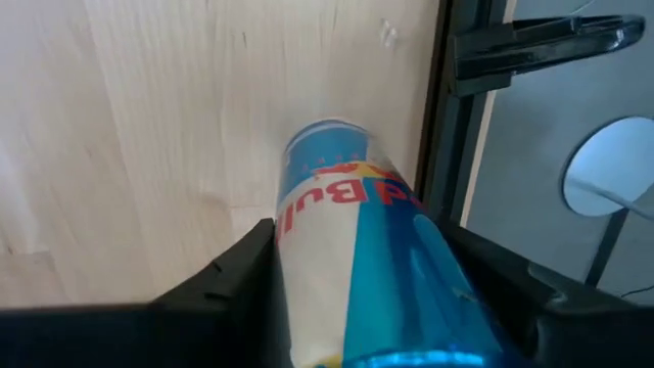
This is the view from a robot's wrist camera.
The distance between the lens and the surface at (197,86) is 0.154 m.
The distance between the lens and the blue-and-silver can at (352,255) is 0.072 m.
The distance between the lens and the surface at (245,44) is 0.149 m.
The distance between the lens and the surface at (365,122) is 0.172 m.
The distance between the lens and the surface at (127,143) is 0.160 m.
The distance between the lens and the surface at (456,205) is 0.181 m.
